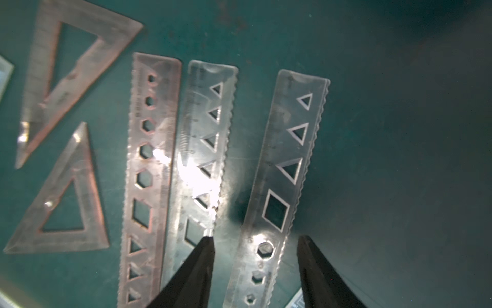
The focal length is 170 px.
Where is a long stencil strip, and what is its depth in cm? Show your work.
Pixel: (301, 91)
Edge pixels: (252, 187), (298, 198)
Apparent size = √((298 − 252)² + (198 − 187)²) = 47 px
Real size ≈ 3.1 cm
Depth = focal length × real size ÷ apparent size = 170 × 3.1 ÷ 47 = 11.2 cm
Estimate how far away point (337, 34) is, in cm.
10.5
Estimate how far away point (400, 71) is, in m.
0.104
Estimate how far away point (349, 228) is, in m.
0.115
